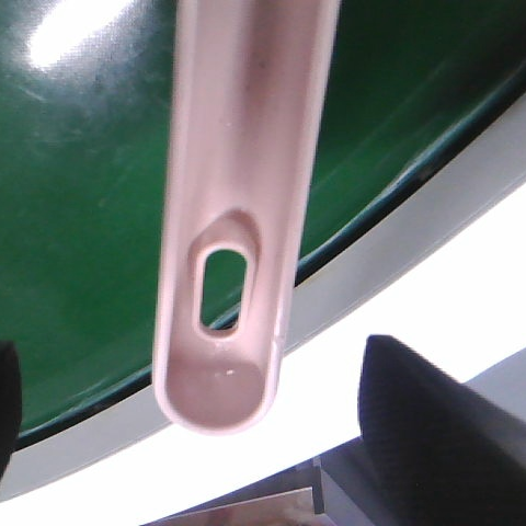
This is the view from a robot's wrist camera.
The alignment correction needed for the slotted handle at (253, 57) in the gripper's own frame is 0.02 m to the right and 0.07 m up.
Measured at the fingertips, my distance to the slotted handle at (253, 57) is 0.08 m.
